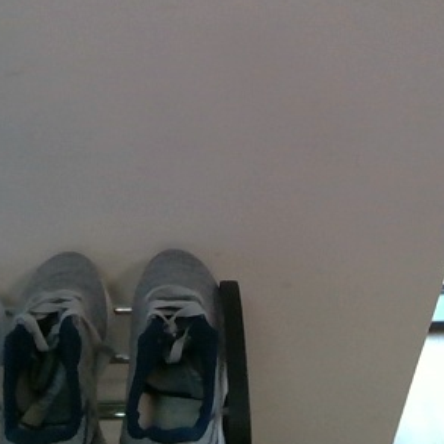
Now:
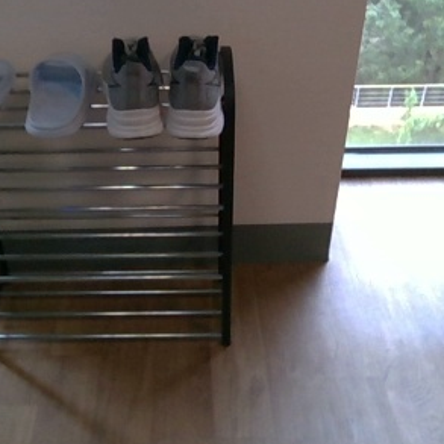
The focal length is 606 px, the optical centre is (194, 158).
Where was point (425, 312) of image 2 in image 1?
hidden
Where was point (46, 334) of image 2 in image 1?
hidden
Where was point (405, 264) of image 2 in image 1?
hidden
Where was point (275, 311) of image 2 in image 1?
hidden
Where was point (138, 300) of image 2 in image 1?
hidden
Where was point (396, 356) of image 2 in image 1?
hidden
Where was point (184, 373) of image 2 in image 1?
hidden
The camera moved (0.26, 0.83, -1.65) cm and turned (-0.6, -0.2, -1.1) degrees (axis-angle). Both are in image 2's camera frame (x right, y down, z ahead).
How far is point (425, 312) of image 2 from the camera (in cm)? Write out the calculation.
Same point in image 1: hidden, so can't triangulate
Estimated depth: about 107.6 cm
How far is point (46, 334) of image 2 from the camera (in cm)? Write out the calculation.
Same point in image 1: hidden, so can't triangulate
Estimated depth: about 103.9 cm
